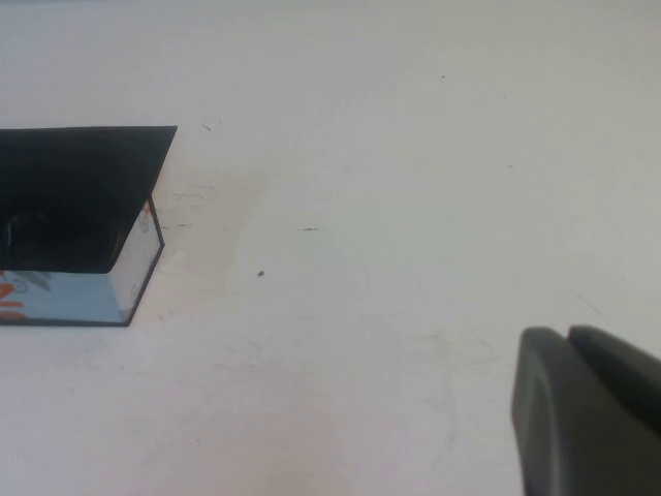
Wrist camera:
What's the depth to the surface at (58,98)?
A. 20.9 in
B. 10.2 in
A
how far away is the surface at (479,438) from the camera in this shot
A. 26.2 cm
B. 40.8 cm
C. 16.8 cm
A
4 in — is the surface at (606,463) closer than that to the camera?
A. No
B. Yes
B
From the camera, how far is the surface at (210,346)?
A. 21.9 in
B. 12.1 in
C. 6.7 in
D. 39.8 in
B
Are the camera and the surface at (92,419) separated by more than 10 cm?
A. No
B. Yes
B
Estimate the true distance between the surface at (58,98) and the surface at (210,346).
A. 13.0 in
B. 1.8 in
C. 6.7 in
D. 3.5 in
A
